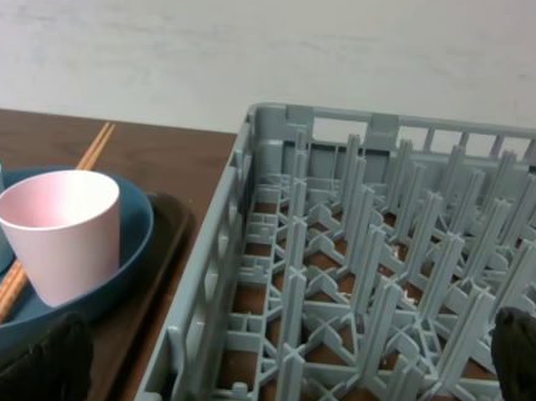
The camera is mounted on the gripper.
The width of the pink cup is 2.8 inches.
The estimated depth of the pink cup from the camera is 12.0 inches.
